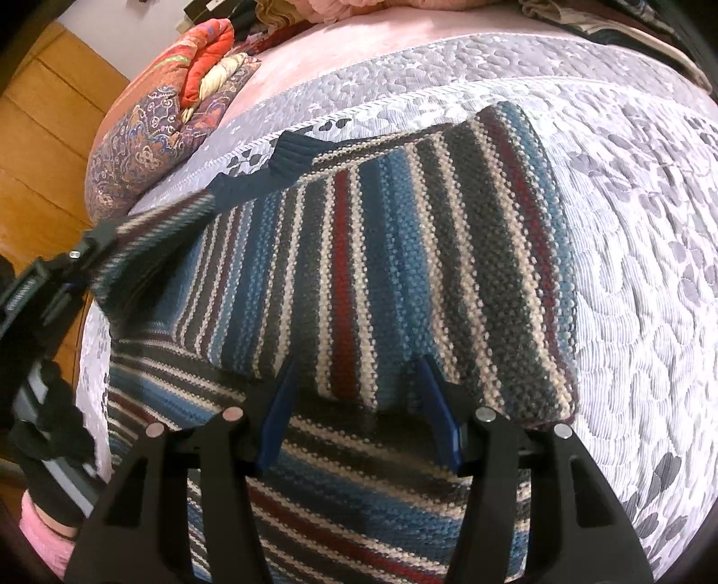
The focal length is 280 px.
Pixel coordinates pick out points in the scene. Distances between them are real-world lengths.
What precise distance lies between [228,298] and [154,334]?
148 millimetres

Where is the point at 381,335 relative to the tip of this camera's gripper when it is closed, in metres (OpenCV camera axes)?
(0.010, -0.016, 0.008)

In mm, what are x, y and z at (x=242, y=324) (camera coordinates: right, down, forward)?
(-83, 21, 181)

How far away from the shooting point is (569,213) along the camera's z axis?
0.124m

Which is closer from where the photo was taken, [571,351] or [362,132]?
[571,351]

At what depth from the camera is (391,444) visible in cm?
12.2

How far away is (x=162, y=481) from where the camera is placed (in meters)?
0.044

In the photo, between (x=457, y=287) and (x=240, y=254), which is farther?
(x=240, y=254)

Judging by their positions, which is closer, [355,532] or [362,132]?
[355,532]

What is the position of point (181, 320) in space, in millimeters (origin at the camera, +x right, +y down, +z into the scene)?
(-163, 24, 214)

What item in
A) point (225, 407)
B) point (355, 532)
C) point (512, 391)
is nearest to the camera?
point (512, 391)

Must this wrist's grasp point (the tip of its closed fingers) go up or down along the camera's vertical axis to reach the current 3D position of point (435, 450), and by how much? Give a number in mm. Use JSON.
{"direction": "down", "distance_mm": 37}

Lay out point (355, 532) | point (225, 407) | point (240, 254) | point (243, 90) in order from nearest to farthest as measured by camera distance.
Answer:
point (355, 532)
point (225, 407)
point (240, 254)
point (243, 90)

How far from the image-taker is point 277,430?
8.1 cm

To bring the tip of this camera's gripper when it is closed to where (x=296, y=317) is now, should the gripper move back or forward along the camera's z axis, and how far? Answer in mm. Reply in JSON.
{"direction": "forward", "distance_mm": 33}

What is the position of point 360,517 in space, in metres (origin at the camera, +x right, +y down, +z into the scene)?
(0.000, 0.119, 0.111)

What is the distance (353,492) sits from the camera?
0.119 metres

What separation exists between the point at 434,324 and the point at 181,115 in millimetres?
598

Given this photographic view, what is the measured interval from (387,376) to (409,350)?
1.7 cm

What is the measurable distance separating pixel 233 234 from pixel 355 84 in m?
0.244

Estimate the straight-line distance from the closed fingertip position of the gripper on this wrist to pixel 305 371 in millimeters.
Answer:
36

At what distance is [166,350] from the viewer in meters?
0.226

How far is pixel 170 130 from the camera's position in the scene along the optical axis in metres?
0.352

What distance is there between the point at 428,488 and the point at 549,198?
147mm

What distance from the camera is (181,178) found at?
1.340 feet

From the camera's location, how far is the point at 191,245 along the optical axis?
0.246 metres

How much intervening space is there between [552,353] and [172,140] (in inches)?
23.33
